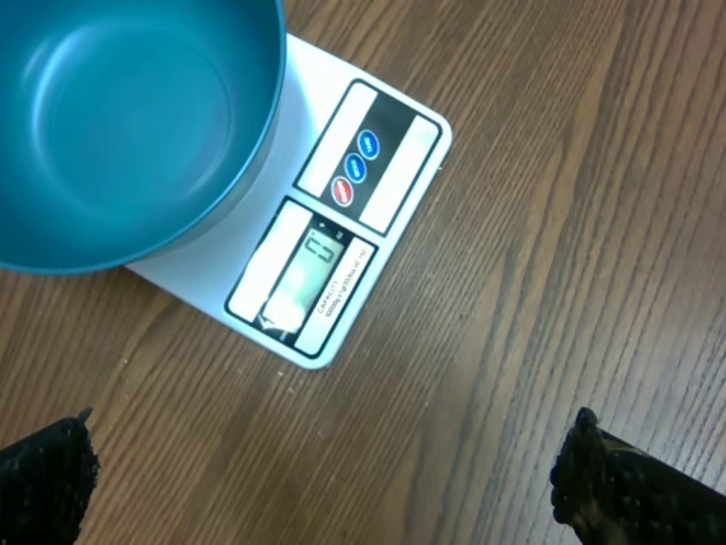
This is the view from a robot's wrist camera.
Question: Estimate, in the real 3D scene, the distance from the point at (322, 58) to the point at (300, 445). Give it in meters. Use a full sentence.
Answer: The segment joining the point at (322, 58) and the point at (300, 445) has a length of 0.208 m.

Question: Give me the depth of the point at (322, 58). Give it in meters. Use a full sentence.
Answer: The z-distance from the camera to the point at (322, 58) is 0.262 m.

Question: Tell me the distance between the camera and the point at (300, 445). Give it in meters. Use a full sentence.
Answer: The estimated depth of the point at (300, 445) from the camera is 0.262 m.

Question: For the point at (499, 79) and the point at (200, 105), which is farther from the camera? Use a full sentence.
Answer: Between the point at (499, 79) and the point at (200, 105), the greater distance from the camera belongs to the point at (499, 79).

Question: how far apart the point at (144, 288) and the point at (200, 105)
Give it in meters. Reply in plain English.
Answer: Straight-line distance, the point at (144, 288) to the point at (200, 105): 0.105 m.

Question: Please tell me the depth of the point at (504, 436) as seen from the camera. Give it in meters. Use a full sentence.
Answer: Seen from the camera, the point at (504, 436) lies at a depth of 0.264 m.

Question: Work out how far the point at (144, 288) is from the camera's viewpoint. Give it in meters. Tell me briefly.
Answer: The depth of the point at (144, 288) is 0.270 m.

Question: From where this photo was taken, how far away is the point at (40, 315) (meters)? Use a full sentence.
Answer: The point at (40, 315) has a depth from the camera of 0.268 m.

